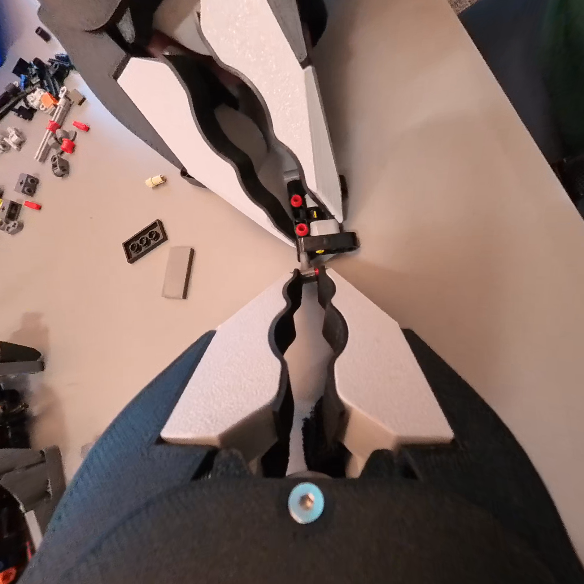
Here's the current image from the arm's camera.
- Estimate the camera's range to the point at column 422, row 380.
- From the viewpoint of this photo, the point at column 422, row 380 is 73 millimetres away.
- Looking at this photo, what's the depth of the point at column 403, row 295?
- From the lens, the point at column 403, row 295 is about 137 millimetres away.
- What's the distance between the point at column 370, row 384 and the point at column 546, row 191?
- A straight line from the point at column 370, row 384 to the point at column 546, row 191 would be 125 millimetres long.
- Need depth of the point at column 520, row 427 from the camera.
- From the lens, the point at column 520, row 427 is about 111 millimetres away.
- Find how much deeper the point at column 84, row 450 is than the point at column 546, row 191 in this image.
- The extra depth of the point at column 84, row 450 over the point at column 546, row 191 is 56 millimetres.
